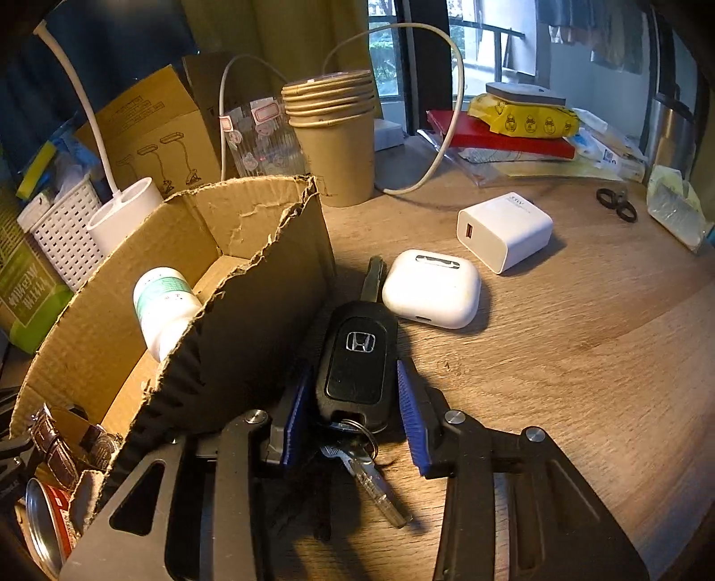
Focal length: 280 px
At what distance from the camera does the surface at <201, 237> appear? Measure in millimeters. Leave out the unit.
184
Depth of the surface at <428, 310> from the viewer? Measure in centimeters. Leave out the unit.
13.4
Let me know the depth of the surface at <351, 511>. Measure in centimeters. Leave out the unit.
9.0
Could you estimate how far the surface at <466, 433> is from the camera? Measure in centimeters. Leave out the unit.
6.9
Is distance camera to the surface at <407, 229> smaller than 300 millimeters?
Yep.
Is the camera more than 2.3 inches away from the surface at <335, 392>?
Yep.
